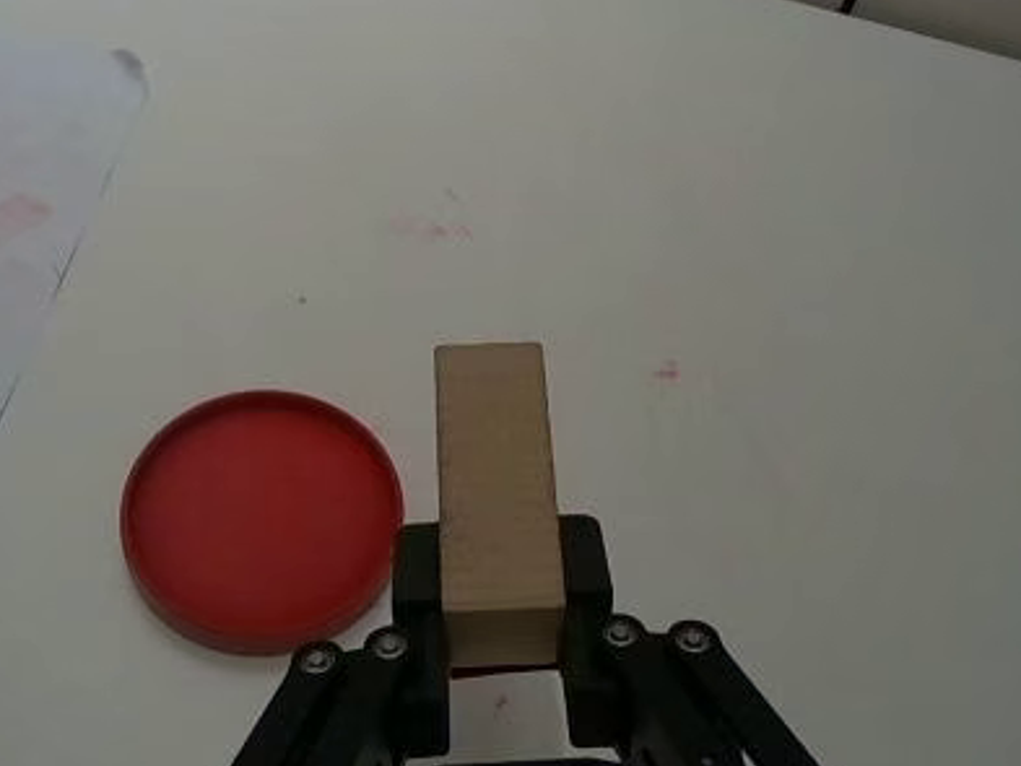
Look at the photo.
<question>Measured side to side, is the stamp larger than 4cm?</question>
<answer>no</answer>
<question>Okay, and how long is the stamp, in cm? Reply in plain English.</question>
<answer>About 5.3cm.</answer>
